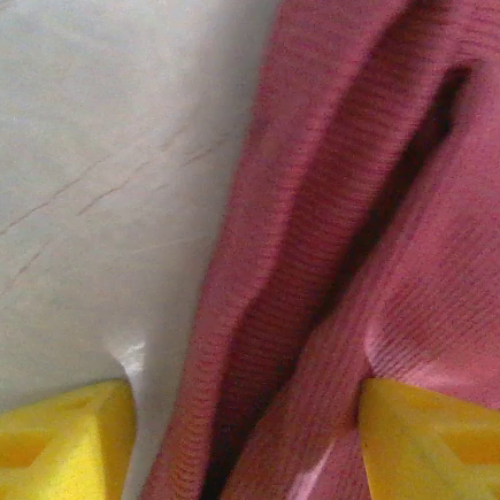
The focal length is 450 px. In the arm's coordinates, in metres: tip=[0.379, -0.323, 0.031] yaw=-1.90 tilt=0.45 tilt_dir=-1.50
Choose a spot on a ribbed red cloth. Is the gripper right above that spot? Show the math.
Ribbed red cloth: pixel (407, 239)
Where the gripper would land: (245, 403)
Error right in the picture ≈ 0.027 m
Error up in the picture ≈ 0.035 m
Picture right, in the arm's axes = (cos(yaw), sin(yaw)) = (cos(-1.90), sin(-1.90)) = (-0.323, -0.946)
Picture up, in the arm's axes = (-sin(yaw), cos(yaw)) = (0.946, -0.323)
Move = error right · picture right + error up · picture up = 0.027 · (-0.323, -0.946) + 0.035 · (0.946, -0.323) = (0.024, -0.037) m
Target = tip + move = (0.379, -0.323) + (0.024, -0.037) = (0.403, -0.360) m
Length of the move = √(0.024² + (-0.037)²) = 0.044 m
Lined up (within 0.02 m)? 0.044 ≥ 0.02, so no
